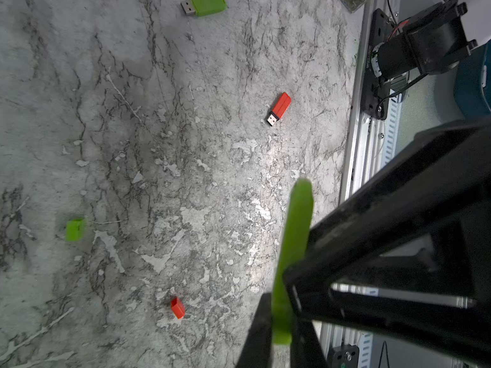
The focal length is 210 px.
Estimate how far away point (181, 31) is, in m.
0.246
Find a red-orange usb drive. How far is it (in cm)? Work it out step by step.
Position in the image: (284, 100)
Edges: (269, 123), (288, 95)
Apparent size = sqrt((288 - 269)^2 + (123 - 95)^2) = 34 px
Actual size ≈ 4.9 cm
Distance from the camera = focal length * actual size / apparent size = 210 * 4.9 / 34 = 30.3 cm
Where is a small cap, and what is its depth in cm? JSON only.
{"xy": [177, 305], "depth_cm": 23.9}
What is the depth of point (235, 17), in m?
0.277
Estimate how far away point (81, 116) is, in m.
0.203
